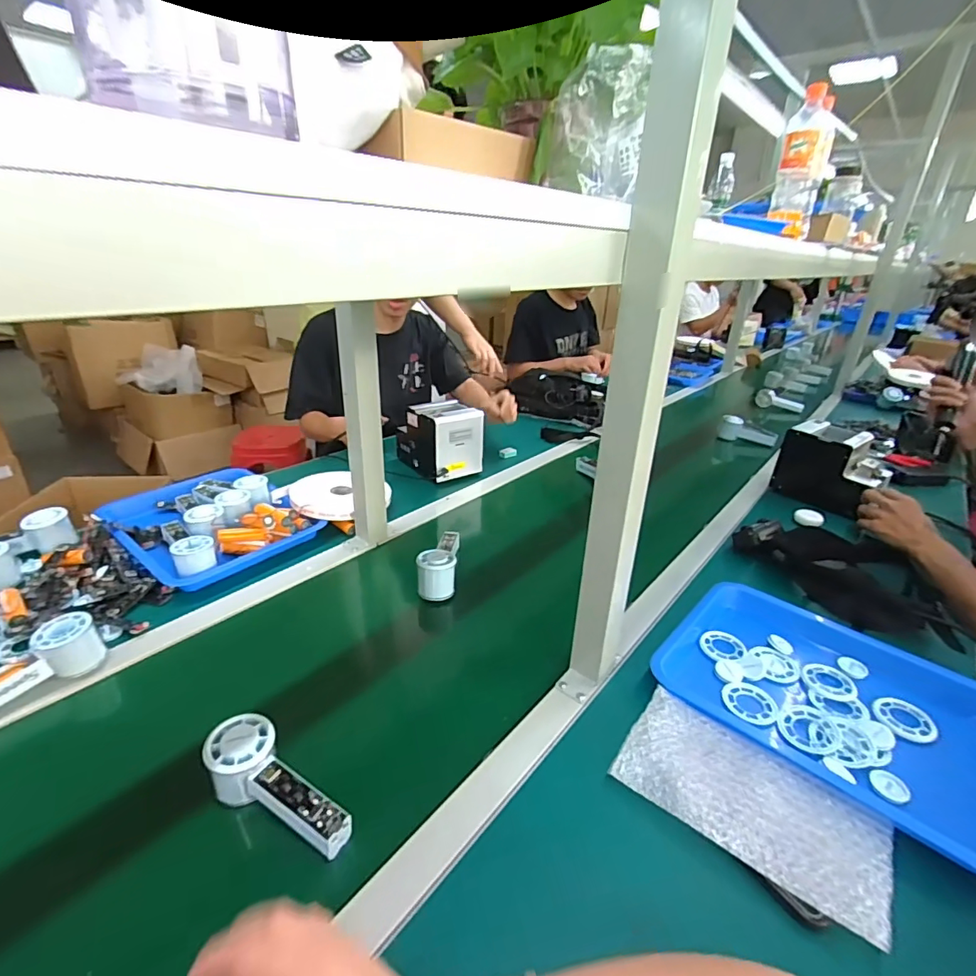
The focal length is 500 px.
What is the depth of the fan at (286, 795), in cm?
44.0
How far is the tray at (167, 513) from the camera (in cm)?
85.6
